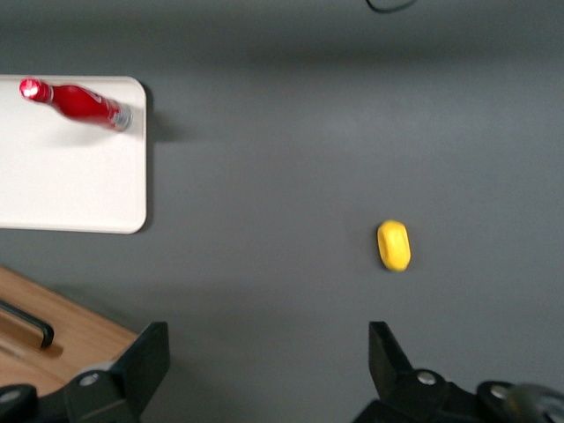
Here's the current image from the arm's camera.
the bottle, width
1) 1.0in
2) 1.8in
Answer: 2
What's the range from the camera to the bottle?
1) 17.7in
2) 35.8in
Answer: 1
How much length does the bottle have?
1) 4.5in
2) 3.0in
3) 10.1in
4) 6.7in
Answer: 4
